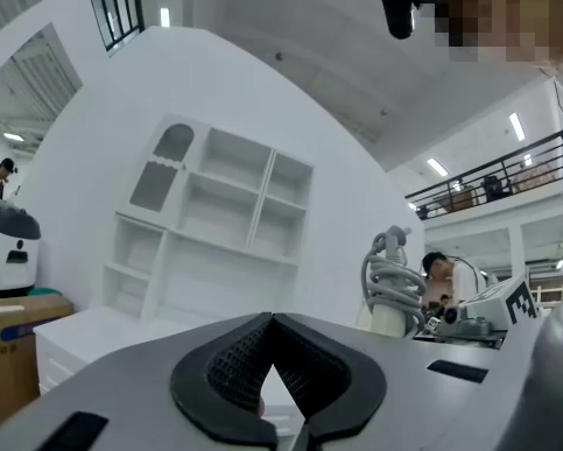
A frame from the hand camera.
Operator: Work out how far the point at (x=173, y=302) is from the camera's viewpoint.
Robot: about 0.859 metres
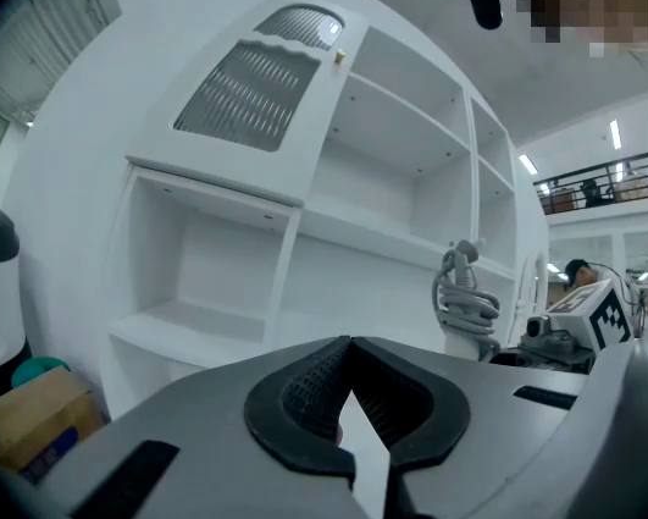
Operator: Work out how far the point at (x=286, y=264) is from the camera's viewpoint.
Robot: about 0.257 metres
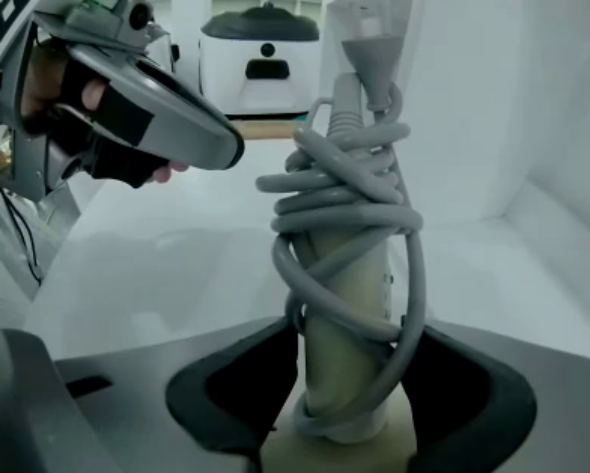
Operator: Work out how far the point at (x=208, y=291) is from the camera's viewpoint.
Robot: about 0.207 metres
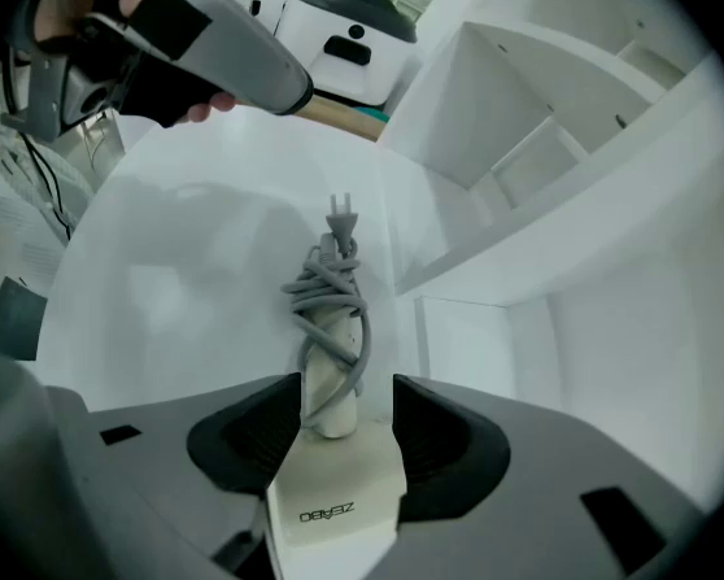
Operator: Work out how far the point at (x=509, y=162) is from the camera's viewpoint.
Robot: about 0.296 metres
